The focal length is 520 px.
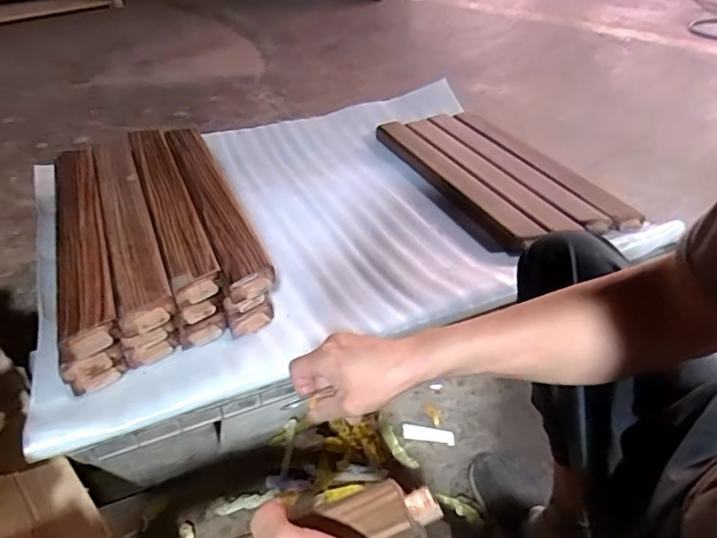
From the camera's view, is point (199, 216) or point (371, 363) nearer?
point (371, 363)

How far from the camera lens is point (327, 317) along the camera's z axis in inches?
36.30

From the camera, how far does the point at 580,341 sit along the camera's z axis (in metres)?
0.454

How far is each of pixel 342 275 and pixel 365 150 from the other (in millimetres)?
636

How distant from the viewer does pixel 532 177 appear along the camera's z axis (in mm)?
1344

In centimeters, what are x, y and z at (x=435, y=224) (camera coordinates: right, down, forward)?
(17.6, -10.2, 119.8)

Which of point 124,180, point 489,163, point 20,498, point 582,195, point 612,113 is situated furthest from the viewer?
point 612,113

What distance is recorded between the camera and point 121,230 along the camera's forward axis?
0.941 metres

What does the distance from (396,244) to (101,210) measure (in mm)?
597

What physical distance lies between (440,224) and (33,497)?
0.897m

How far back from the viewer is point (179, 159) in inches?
46.68

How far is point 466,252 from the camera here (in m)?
1.108

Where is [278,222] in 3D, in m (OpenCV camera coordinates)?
(-0.178, -0.102, 1.157)

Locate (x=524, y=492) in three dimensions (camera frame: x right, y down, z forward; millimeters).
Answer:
(248, 335, 778)

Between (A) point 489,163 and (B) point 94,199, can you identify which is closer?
(B) point 94,199

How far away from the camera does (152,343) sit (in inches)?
32.12

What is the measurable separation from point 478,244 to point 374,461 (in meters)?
0.506

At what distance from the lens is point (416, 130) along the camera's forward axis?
1.618 metres

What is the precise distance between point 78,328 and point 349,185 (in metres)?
0.780

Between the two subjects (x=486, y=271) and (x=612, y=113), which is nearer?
(x=486, y=271)

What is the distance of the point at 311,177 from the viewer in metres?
1.385

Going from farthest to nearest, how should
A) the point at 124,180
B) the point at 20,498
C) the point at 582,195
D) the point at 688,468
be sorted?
the point at 582,195 → the point at 124,180 → the point at 20,498 → the point at 688,468

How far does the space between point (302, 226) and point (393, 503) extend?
0.845 metres
